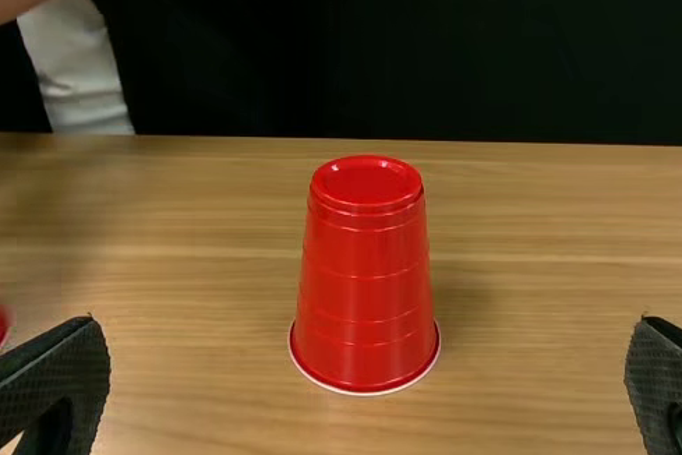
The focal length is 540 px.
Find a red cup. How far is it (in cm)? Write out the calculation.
Pixel: (366, 332)
Endpoints: (364, 157), (364, 394)
Apparent span = 394 - 157 = 237 px
True span ~ 13.5 cm
Depth = focal length * true span / apparent span = 540 * 13.5 / 237 = 30.8 cm
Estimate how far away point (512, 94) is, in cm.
85.7
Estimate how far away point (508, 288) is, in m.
0.39
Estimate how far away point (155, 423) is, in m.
0.28
